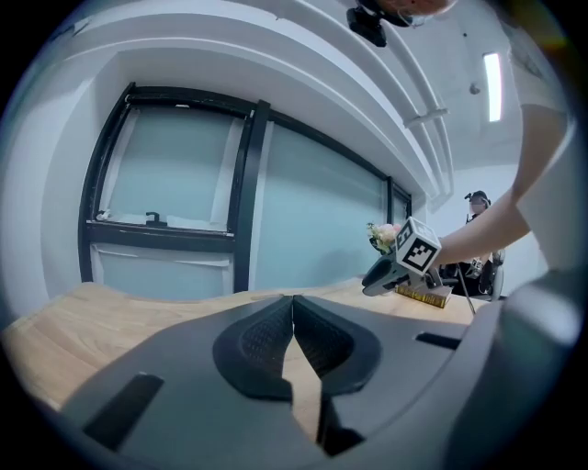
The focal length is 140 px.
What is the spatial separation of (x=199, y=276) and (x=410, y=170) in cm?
230.9

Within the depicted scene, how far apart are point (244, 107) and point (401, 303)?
129.3 cm

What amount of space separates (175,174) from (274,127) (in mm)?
716

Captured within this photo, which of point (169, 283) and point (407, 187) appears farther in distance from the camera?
point (407, 187)

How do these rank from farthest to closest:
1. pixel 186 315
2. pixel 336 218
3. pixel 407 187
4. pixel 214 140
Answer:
pixel 407 187 → pixel 336 218 → pixel 214 140 → pixel 186 315

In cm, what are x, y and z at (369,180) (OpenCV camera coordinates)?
(89.3, -60.5, 143.2)

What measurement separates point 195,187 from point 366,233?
5.097ft

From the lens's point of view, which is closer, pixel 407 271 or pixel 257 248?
pixel 407 271

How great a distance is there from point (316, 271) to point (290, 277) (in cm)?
23.5

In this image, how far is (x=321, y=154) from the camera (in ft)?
3.470

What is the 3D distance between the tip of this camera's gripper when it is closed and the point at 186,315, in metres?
0.357

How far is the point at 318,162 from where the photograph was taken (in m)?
1.045

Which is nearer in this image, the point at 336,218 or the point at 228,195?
the point at 228,195

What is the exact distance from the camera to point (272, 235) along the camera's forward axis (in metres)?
0.881

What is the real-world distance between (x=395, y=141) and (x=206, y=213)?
1836mm

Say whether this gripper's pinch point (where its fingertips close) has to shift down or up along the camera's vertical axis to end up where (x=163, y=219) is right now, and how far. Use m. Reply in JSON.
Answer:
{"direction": "up", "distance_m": 0.119}

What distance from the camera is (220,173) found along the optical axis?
709 millimetres

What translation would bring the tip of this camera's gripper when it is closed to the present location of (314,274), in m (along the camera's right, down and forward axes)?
(0.166, 0.279, 0.956)

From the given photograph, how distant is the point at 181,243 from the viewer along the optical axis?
565 millimetres

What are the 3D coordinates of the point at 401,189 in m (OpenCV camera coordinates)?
(1.678, -0.665, 1.778)

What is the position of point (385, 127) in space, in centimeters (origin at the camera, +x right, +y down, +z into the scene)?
(86.9, -99.1, 96.7)

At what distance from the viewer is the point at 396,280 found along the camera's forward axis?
234 millimetres

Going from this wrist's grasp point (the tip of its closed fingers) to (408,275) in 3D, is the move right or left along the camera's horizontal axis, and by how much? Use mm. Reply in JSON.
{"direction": "right", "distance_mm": 211}

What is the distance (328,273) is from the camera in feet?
3.741

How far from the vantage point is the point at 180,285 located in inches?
23.64

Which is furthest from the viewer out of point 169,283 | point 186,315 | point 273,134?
point 273,134

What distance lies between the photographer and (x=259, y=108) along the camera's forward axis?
2.241 ft
